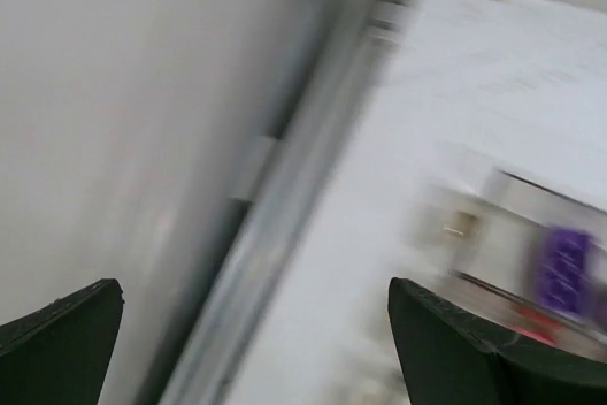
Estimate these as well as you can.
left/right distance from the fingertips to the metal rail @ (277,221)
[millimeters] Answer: right 15
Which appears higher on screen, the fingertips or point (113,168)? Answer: point (113,168)
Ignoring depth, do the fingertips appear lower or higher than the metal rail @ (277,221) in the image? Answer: lower
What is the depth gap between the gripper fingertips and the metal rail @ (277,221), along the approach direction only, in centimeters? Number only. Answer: 18.8
